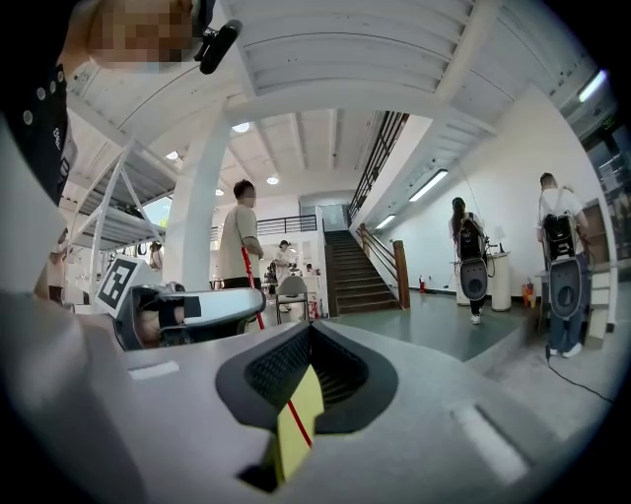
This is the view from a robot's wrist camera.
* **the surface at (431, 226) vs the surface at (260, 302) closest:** the surface at (260, 302)
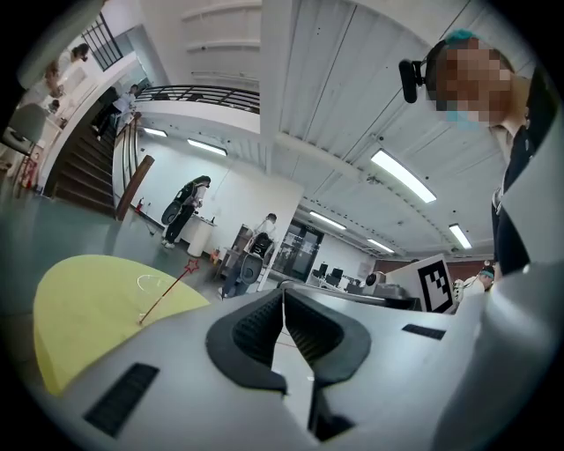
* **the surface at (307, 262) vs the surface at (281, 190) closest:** the surface at (281, 190)
